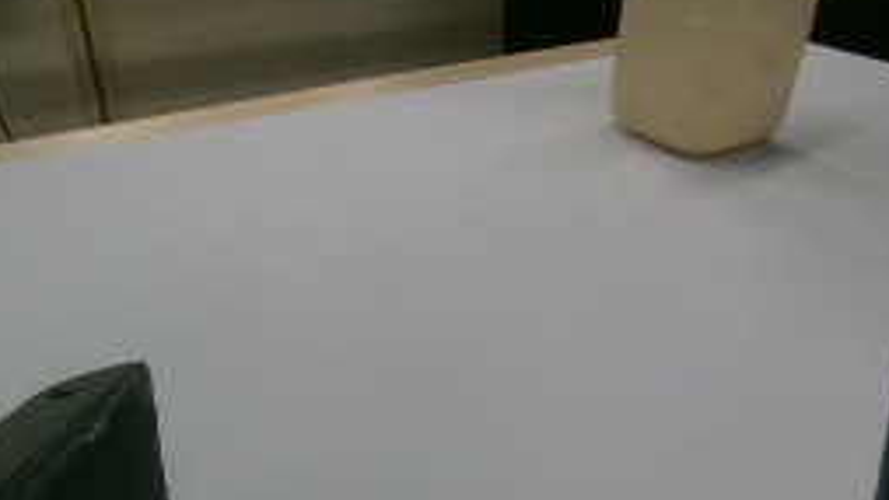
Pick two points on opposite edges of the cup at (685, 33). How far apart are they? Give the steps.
True size ≈ 9.7 cm
Endpoints: (622, 23), (802, 52)
Size in the image = √((802 − 622)² + (52 − 23)²) = 182 px
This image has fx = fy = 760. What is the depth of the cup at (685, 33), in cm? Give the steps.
Depth = focal length × true size ÷ size in the image = 760 × 9.7 ÷ 182 = 40.5 cm
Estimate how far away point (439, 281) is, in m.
0.304
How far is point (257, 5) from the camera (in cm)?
149.3
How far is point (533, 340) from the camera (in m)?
0.271
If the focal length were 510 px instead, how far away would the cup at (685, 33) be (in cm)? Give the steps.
Depth = focal length × true size ÷ size in the image = 510 × 9.7 ÷ 182 = 27.2 cm
